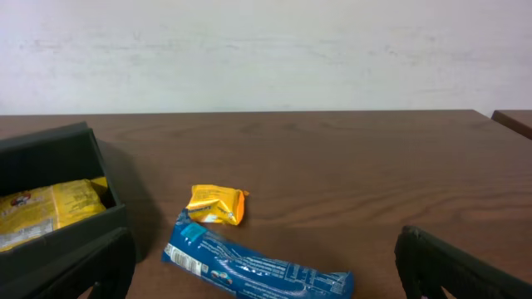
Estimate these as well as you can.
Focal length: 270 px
Prompt: To line the hand up with the blue wrapper, how far left or right, and how far up or down, in centimetres? Round it. Digits only. Positive means left and down.
Response: 1, 12

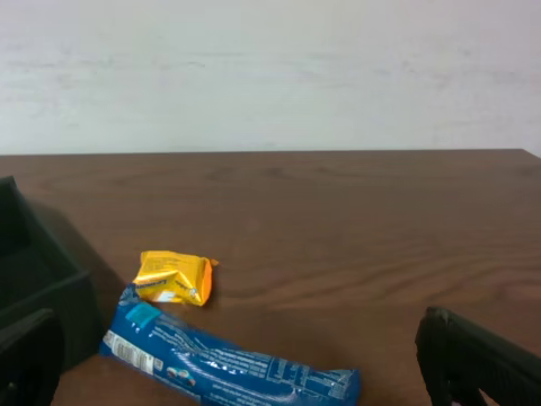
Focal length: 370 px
Prompt: To line the hand up with the blue packet seen at (224, 376), how far left or right, and how far up or down, in centimetres? Round it. Digits only. Positive means left and down.
Response: 1, 12

